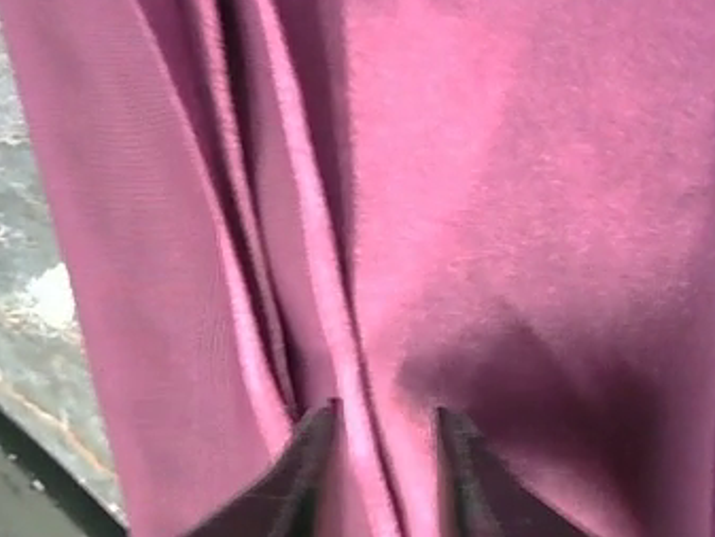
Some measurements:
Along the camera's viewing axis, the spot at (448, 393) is 15.0 centimetres out.
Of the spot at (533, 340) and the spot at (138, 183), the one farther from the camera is the spot at (138, 183).
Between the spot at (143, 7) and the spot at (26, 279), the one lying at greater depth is the spot at (26, 279).
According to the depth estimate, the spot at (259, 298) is 17.3 centimetres from the camera.
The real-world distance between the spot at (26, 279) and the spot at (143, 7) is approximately 12.6 centimetres.
